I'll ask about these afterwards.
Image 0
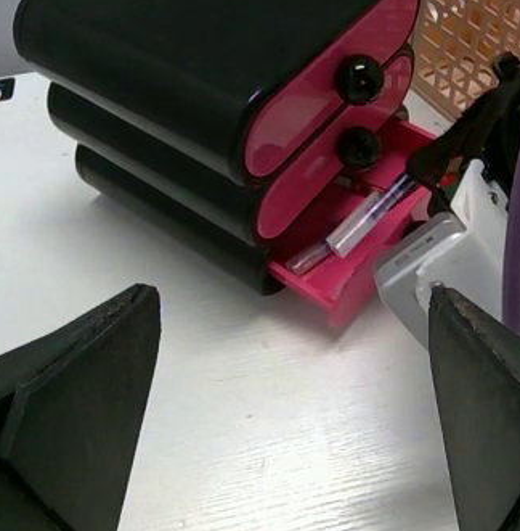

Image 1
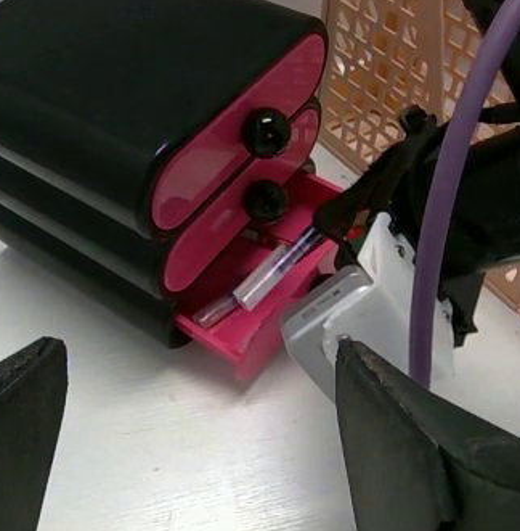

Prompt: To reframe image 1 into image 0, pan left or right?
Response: left

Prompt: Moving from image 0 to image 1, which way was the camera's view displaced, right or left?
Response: right

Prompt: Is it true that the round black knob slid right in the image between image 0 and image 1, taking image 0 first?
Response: no

